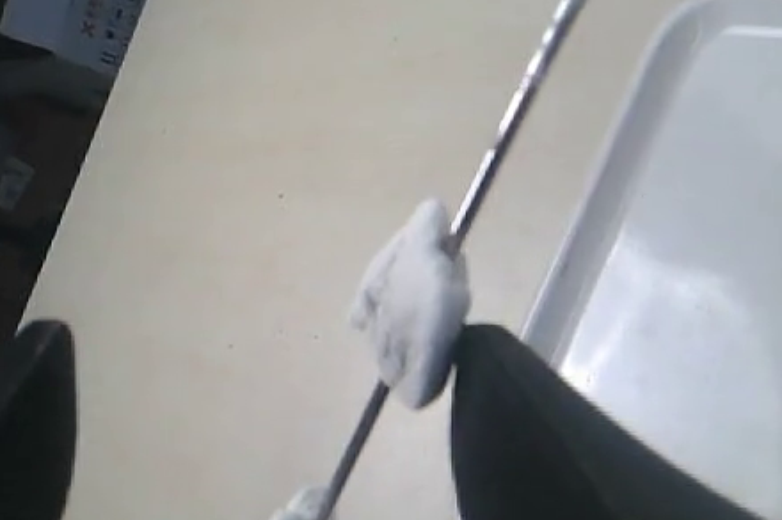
1. How far should the hand move laterally to line up with the tray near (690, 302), in centimetres? Leave out the unit. Use signs: + is left.
-16.1
2. Give the along-axis distance from the fingertip plane to the tray. Report lengths in centimetres. Leave out the unit.
18.9
